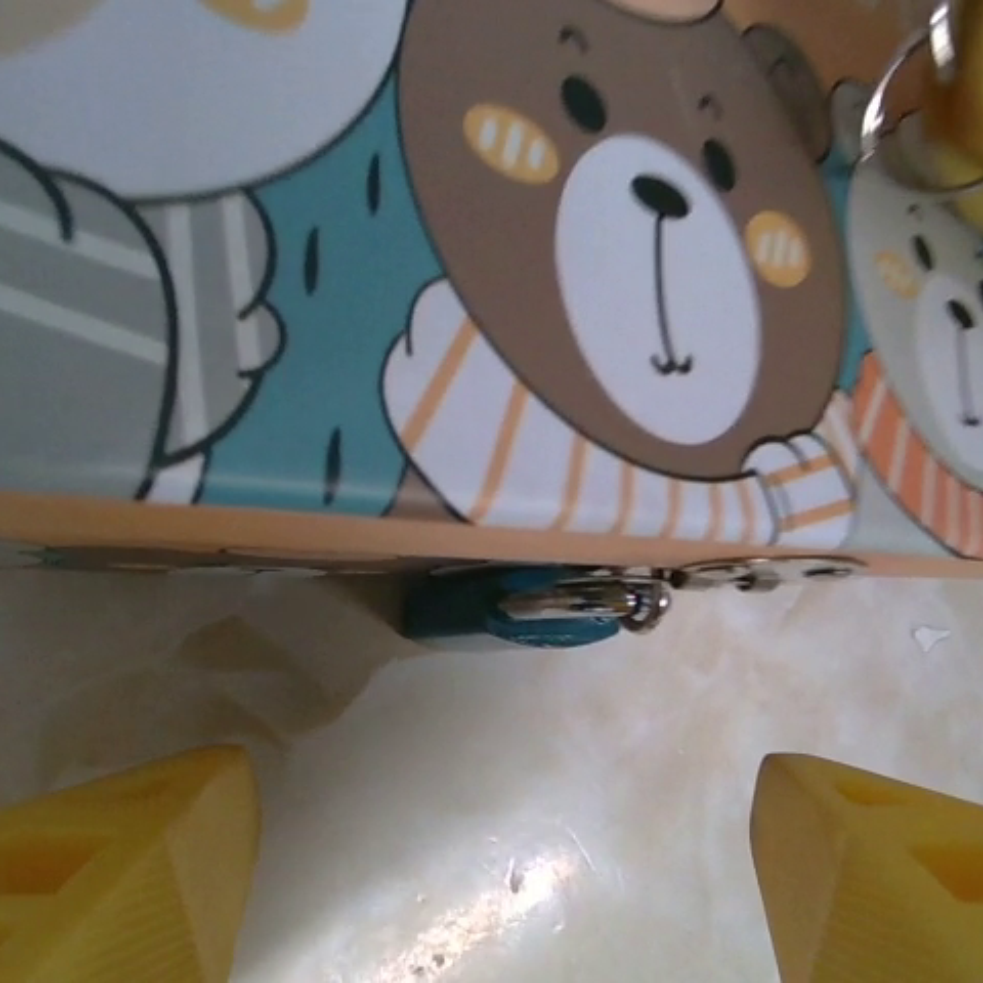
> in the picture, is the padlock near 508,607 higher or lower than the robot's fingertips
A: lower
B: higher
B
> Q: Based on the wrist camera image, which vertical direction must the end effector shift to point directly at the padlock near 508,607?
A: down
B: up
B
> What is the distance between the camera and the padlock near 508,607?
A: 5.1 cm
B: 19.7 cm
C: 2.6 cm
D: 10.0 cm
D
